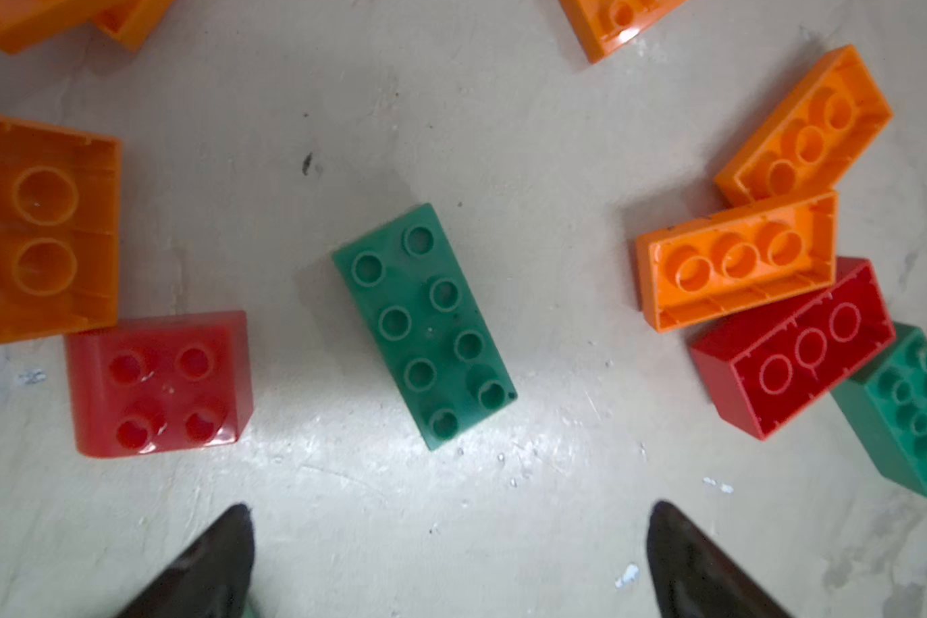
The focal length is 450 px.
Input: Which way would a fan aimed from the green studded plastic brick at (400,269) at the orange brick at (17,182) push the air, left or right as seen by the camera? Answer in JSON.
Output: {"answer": "left"}
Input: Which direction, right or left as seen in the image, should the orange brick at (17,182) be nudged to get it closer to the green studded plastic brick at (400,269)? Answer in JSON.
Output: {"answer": "right"}
